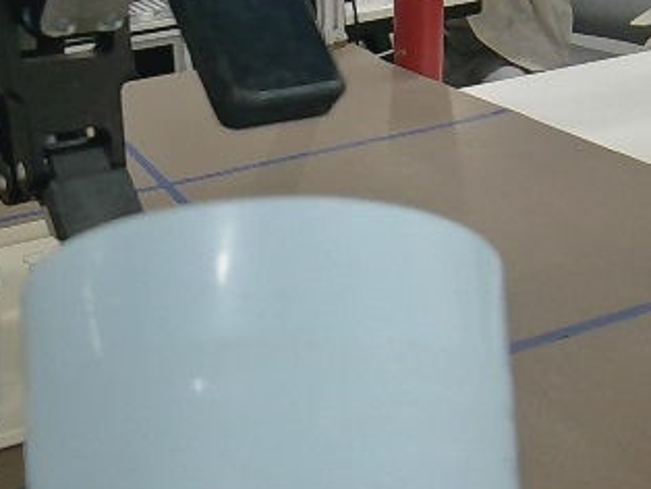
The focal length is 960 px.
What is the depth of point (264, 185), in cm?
91.5
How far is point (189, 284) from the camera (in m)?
0.110
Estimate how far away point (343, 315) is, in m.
0.109
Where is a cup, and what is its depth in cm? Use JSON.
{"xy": [272, 452], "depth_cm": 10.4}
